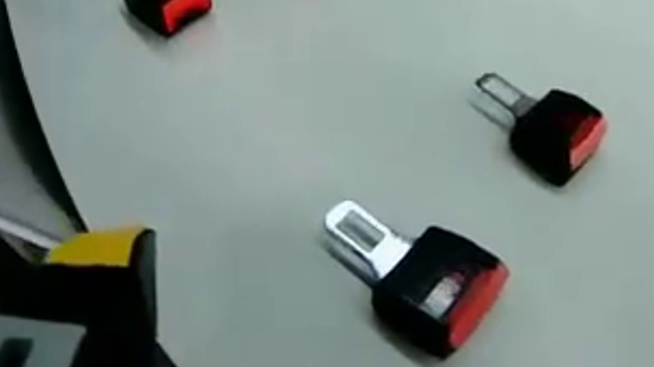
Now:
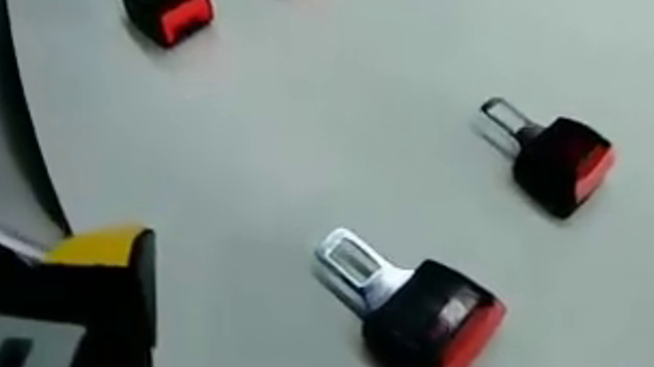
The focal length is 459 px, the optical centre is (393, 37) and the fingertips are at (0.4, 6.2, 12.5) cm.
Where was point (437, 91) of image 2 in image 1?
[431, 70]
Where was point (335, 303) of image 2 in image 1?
[343, 272]
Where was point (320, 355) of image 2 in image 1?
[328, 325]
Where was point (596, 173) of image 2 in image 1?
[589, 142]
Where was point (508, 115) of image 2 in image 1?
[502, 89]
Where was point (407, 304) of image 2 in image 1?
[414, 270]
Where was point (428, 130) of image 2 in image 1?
[423, 109]
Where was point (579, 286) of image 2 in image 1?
[578, 249]
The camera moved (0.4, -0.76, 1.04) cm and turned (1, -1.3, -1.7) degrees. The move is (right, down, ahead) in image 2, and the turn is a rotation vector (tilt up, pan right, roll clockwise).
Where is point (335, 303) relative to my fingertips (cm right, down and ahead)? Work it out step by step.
In image 1: (343, 272)
Lens distortion: too large to triangulate
Depth ~ 18.7 cm
Right of the camera ~ -2.7 cm
Down from the camera ~ 12.4 cm
From the fingertips = (right, down, depth) - fingertips = (-2.7, 12.4, 18.7) - (0.4, 6.2, 12.5) = (-3.1, 6.2, 6.2) cm
Between the fingers? no
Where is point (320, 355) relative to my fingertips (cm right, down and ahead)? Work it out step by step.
In image 1: (328, 325)
Lens distortion: too large to triangulate
Depth ~ 16.6 cm
Right of the camera ~ -3.2 cm
Down from the camera ~ 14.1 cm
From the fingertips = (right, down, depth) - fingertips = (-3.2, 14.1, 16.6) - (0.4, 6.2, 12.5) = (-3.6, 7.9, 4.1) cm
Between the fingers? no
